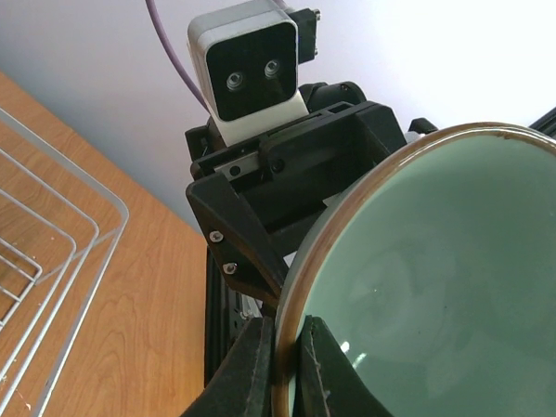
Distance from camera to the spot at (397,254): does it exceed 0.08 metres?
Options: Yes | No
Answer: Yes
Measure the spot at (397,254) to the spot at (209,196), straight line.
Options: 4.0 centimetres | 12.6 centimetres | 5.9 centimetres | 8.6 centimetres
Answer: 8.6 centimetres
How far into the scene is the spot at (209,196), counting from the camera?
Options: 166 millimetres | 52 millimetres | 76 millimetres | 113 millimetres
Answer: 166 millimetres
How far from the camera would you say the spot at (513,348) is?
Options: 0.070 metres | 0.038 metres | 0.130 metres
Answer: 0.130 metres
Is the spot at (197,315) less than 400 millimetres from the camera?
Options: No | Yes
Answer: No
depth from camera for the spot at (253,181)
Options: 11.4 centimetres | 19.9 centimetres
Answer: 19.9 centimetres
